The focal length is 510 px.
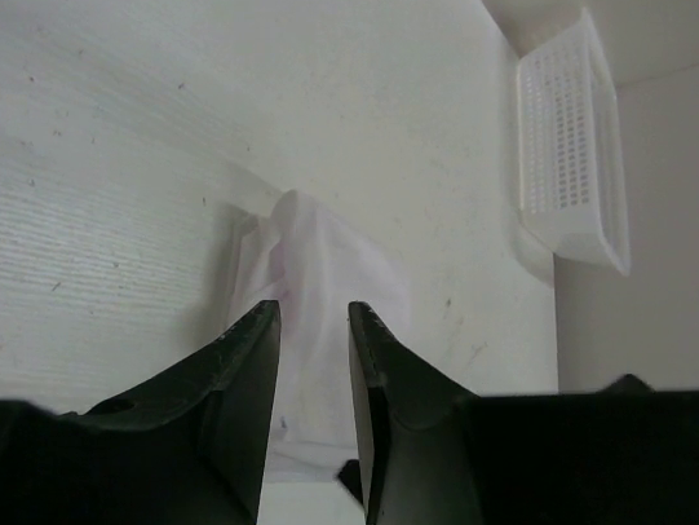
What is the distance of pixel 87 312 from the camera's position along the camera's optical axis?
0.220 meters

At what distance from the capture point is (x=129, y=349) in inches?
9.25

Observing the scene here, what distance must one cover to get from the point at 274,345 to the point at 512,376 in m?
0.550

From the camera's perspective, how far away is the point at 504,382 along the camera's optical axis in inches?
24.07

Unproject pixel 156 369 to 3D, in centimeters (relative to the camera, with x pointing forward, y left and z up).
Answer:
(24.6, 9.6, -5.3)

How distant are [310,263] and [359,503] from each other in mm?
182

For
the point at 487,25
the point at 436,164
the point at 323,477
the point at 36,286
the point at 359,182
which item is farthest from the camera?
the point at 487,25

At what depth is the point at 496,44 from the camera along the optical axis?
0.705 meters

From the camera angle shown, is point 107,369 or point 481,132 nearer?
point 107,369

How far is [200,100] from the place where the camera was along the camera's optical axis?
28.1 cm

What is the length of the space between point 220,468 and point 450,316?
45.2 cm

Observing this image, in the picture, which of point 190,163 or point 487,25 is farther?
point 487,25

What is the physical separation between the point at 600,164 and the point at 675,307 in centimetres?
25.9

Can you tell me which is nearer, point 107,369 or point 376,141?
point 107,369

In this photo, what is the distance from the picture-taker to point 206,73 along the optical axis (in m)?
0.286

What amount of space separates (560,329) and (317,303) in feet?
2.157

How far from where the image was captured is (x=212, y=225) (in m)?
0.281

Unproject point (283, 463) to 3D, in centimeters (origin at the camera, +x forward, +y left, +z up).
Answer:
(30.8, 4.1, -12.3)

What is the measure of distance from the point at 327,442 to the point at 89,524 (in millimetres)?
304

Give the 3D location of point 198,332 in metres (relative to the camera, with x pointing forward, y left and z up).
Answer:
(0.268, 0.081, -0.038)

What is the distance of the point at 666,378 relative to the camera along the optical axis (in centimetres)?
75.6

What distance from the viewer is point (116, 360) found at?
0.230 m

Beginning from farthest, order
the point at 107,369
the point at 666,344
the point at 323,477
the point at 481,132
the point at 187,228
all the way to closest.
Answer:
1. the point at 666,344
2. the point at 481,132
3. the point at 323,477
4. the point at 187,228
5. the point at 107,369
